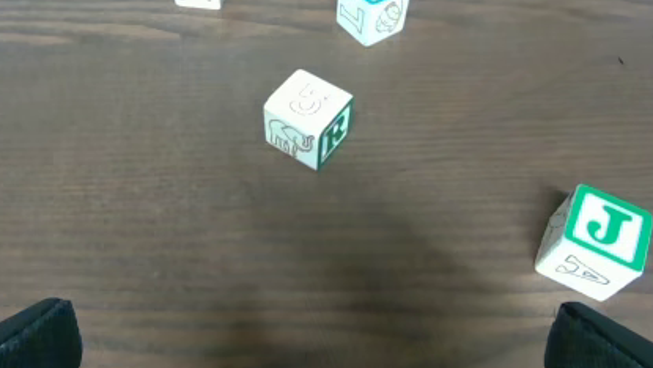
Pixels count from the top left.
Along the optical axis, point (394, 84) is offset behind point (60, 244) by 0.060 m.
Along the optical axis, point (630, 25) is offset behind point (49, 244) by 0.097 m.
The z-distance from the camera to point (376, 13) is 0.273 m.
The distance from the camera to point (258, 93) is 0.269 m.
